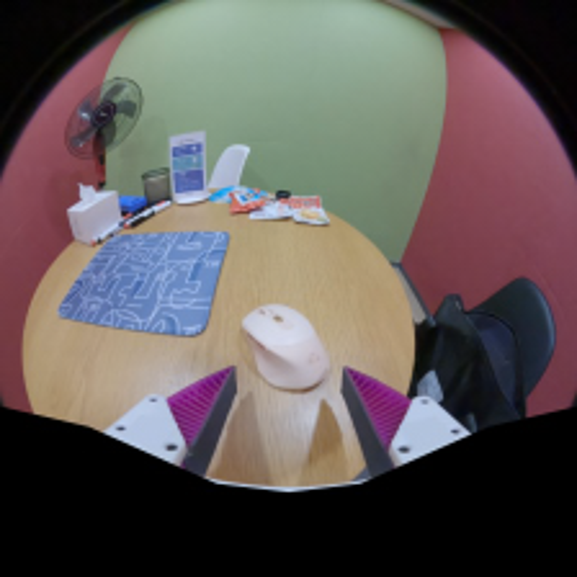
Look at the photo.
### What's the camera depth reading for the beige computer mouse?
Close to 0.204 meters.

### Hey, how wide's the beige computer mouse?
roughly 0.062 meters

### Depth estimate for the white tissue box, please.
The camera is 0.372 meters from the white tissue box.

